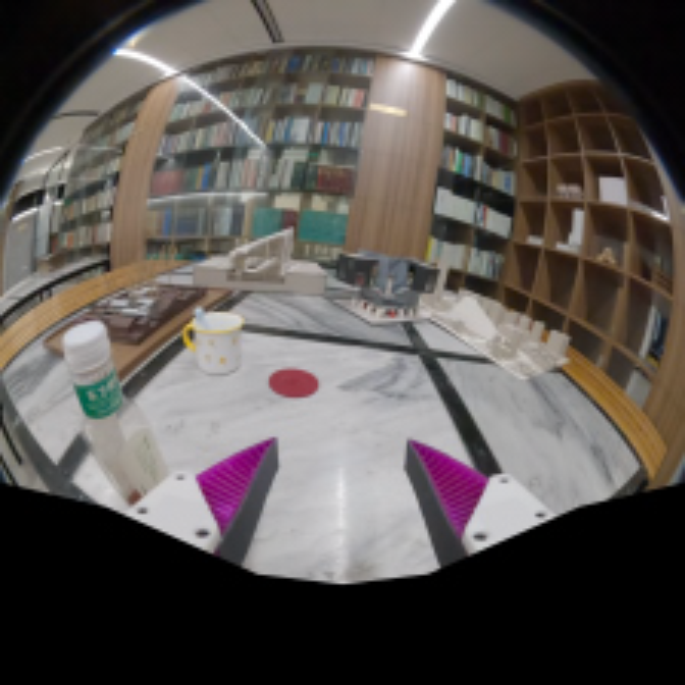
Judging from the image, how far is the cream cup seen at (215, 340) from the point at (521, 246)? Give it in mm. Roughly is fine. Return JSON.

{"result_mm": 2942}

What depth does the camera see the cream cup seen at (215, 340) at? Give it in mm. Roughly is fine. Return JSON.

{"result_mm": 420}

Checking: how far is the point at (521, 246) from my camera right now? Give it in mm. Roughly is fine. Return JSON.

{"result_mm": 2219}

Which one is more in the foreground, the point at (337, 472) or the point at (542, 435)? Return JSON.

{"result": "point at (337, 472)"}

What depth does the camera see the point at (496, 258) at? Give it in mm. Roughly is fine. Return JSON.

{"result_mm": 2375}

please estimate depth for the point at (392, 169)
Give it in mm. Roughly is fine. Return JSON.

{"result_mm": 2026}

